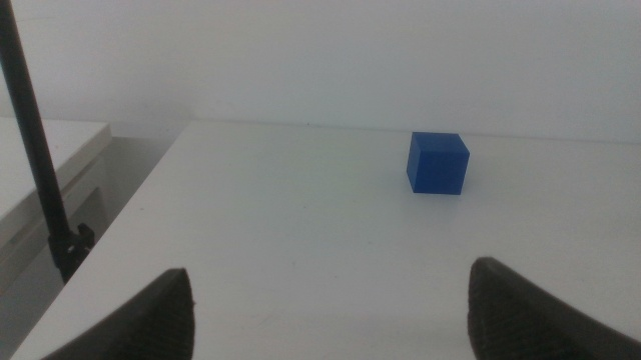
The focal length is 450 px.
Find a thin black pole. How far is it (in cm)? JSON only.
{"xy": [70, 245], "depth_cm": 48.0}
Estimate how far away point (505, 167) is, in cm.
54.9
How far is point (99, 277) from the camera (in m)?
0.364
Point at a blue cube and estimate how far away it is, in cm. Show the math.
Location: (439, 153)
Endpoints: (436, 193), (439, 133)
Apparent size = √((439 - 436)² + (193 - 133)²) = 60 px
Physical size ≈ 6.6 cm
Depth = focal length × physical size / apparent size = 450 × 6.6 / 60 = 49.5 cm
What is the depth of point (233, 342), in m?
0.311
